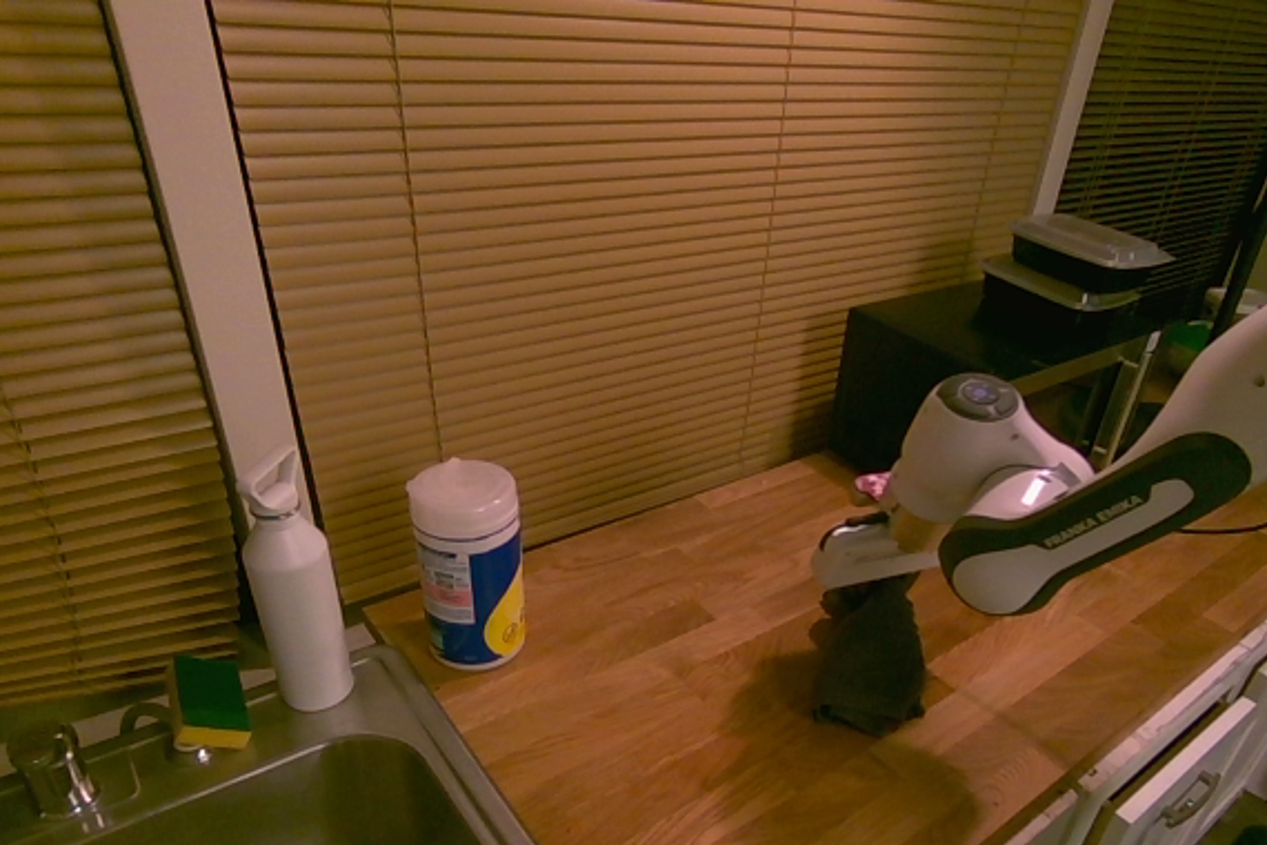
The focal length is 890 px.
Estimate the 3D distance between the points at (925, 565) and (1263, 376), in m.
0.416
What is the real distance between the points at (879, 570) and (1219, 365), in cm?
39.5
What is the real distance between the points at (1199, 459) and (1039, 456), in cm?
17.1
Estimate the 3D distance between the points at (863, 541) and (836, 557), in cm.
3.0
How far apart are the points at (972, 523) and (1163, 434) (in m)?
0.164
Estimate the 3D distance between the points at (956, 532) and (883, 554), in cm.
17.3
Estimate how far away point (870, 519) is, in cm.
87.2
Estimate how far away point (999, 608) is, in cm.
73.4
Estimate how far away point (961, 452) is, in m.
0.764
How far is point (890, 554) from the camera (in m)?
0.912
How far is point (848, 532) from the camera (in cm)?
87.5
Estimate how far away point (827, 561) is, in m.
0.892
